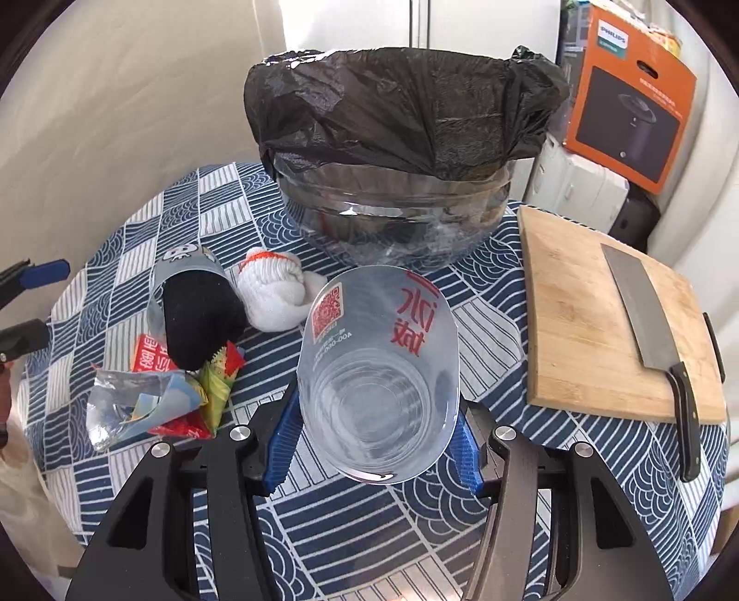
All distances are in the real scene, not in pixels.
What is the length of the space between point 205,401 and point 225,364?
0.033 m

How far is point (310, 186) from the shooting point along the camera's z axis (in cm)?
18.7

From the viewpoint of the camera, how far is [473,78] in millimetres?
108

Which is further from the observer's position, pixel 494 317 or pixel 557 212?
pixel 557 212

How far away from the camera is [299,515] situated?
139 mm

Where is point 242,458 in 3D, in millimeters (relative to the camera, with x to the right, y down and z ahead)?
(-36, 44, 68)

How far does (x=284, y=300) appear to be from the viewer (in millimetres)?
196

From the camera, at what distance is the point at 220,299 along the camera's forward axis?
0.586ft

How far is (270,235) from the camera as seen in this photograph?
0.978 feet

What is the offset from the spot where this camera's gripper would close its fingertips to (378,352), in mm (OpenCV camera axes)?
(3, -18, -17)

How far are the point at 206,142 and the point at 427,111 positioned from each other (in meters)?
0.572

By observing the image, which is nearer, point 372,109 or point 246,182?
point 372,109

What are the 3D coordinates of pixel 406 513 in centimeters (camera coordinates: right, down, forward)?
(2.3, 12.6, 13.9)

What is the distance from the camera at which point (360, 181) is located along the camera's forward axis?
0.167 m

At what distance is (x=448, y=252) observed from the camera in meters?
0.228

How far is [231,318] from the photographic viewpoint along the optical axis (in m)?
0.183

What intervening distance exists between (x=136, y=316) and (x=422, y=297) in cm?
30.3

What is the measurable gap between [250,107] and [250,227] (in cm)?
18.1

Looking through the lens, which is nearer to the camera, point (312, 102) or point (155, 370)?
point (312, 102)

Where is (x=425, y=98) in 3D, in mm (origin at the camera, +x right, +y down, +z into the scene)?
(30, -109, 116)

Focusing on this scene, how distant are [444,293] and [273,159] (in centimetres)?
18.5

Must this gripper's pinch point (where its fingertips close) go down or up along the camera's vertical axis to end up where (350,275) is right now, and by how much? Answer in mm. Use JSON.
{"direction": "up", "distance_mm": 49}

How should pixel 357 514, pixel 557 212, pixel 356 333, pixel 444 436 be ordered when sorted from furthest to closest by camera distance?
pixel 557 212 → pixel 357 514 → pixel 356 333 → pixel 444 436

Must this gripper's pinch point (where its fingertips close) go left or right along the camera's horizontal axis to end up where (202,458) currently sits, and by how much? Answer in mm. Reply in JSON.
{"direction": "left", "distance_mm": 52}

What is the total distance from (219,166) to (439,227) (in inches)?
18.16

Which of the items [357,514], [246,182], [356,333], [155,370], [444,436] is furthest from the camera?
[246,182]

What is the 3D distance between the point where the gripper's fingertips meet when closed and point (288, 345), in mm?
107
